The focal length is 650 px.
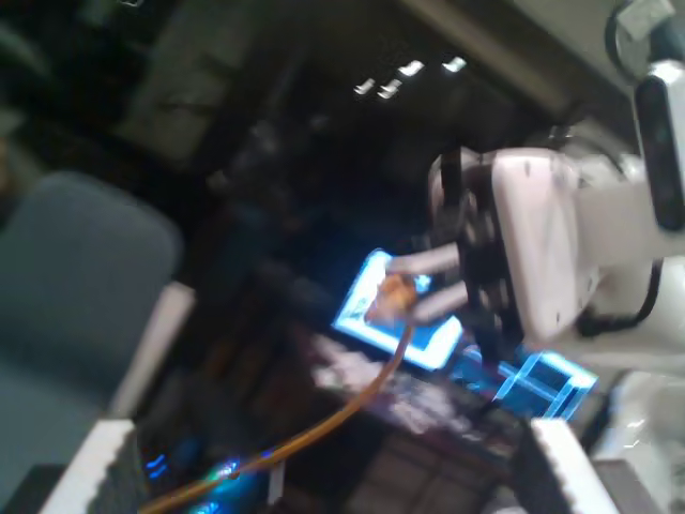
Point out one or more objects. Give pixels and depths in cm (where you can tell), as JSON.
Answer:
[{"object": "grey chair", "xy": [76, 289], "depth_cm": 147.1}, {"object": "held plug", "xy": [394, 291]}]

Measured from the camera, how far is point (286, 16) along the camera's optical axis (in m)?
2.345

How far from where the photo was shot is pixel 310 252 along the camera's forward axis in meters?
2.619

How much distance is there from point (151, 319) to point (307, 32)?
1.297 metres

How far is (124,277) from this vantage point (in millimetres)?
1521

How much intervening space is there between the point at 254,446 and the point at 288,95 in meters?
1.295

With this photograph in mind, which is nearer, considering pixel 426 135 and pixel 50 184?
pixel 50 184

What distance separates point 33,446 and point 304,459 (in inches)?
50.12

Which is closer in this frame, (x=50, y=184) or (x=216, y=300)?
(x=50, y=184)

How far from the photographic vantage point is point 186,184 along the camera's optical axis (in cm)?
246.0

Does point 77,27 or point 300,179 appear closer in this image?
point 77,27

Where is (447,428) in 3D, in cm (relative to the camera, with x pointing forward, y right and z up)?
(206.0, 32.7, -52.4)

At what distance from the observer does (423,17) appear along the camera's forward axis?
2.428m

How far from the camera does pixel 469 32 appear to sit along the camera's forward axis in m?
2.264

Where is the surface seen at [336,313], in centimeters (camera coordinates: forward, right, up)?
(244.7, -2.7, -19.2)

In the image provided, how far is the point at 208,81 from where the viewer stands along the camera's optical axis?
238.0cm

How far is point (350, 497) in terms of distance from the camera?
246.0cm

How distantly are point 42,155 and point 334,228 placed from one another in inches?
42.99
